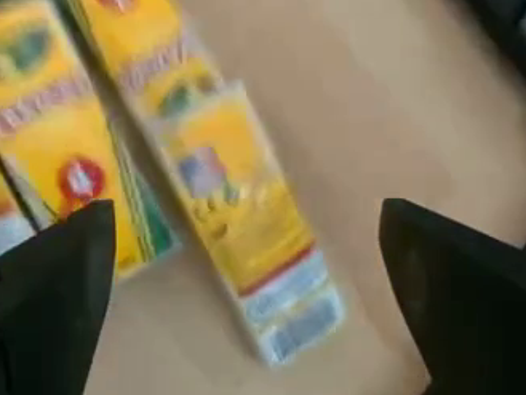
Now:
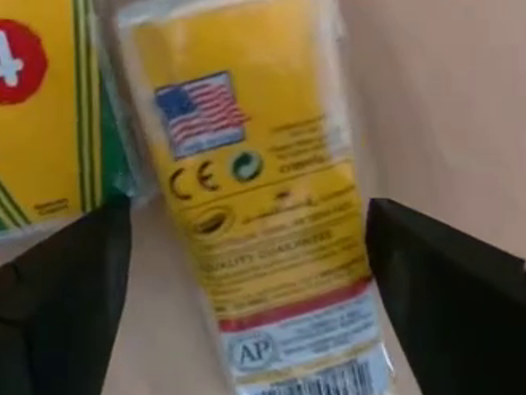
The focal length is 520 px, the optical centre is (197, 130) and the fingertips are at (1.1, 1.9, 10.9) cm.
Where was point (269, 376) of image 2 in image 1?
[274, 320]
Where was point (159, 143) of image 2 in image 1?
[186, 197]
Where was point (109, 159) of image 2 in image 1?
[155, 230]
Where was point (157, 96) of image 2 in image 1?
[179, 171]
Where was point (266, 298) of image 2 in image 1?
[262, 268]
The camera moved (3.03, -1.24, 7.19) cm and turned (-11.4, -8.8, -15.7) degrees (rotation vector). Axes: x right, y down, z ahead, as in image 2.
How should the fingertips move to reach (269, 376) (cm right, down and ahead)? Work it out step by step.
Same point in image 1: (274, 320)
Lens distortion: small
Without the rotation = (274, 320) rotated by (11.4, 8.8, 15.7) degrees = (311, 238)
Disparity in y = 238 - 376 = -138 px
Pixels from centre = 238 - 130 = 108 px
Depth = (focal length * move down - pixels from centre * move ahead) / disparity = (520 * (-1.24) - 108 * 7.19) / (-138) = (-644.8 - 776.52) / (-138) = -1421.32 / (-138) = 10.3 cm
Right of the camera = (x - centre x) * depth / focal length = (269 - 197) * 10.3 / 520 = 1.4 cm
Down from the camera = (y - centre y) * depth / focal length = (376 - 130) * 10.3 / 520 = 4.9 cm
Offset = (right, down, depth) - fingertips = (1.4, 4.9, 10.3) - (1.1, 1.9, 10.9) = (0.3, 3.0, -0.6) cm
Between the fingers? no
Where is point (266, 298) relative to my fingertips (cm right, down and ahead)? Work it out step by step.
Same point in image 1: (262, 268)
Lens distortion: small
Without the rotation = (262, 268) rotated by (11.4, 8.8, 15.7) degrees = (315, 188)
Disparity in y = 188 - 298 = -110 px
Pixels from centre = 188 - 130 = 58 px
Depth = (focal length * move down - pixels from centre * move ahead) / disparity = (520 * (-1.24) - 58 * 7.19) / (-110) = (-644.8 - 417.02) / (-110) = -1061.82 / (-110) = 9.7 cm
Right of the camera = (x - centre x) * depth / focal length = (266 - 197) * 9.7 / 520 = 1.3 cm
Down from the camera = (y - centre y) * depth / focal length = (298 - 130) * 9.7 / 520 = 3.1 cm
Offset = (right, down, depth) - fingertips = (1.3, 3.1, 9.7) - (1.1, 1.9, 10.9) = (0.2, 1.2, -1.2) cm
Between the fingers? yes
